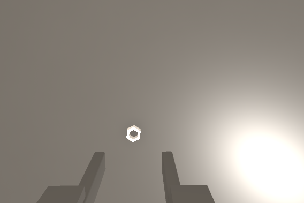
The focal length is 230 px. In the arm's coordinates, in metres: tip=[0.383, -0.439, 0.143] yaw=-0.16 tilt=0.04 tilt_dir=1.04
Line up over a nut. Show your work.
Nut: at (131, 137)
Going straight down, the gripper lands at: (136, 130)
Offset right in the picture ≈ -0.005 m
Offset up in the picture ≈ -0.008 m
Picture right, in the arm's axes = (cos(yaw), sin(yaw)) = (cos(-0.16), sin(-0.16)) = (0.987, -0.159)
Picture up, in the arm's axes = (-sin(yaw), cos(yaw)) = (0.159, 0.987)
Move = offset right × picture right + offset up × picture up = -0.005 × (0.987, -0.159) + (-0.008) × (0.159, 0.987) = (-0.006, -0.007) m
New position = tip + move = (0.383, -0.439) + (-0.006, -0.007) = (0.377, -0.446) m
Length of the move = √((-0.006)² + (-0.007)²) = 0.009 m
Lined up before the move (within 0.02 m)? 0.009 < 0.02, so yes
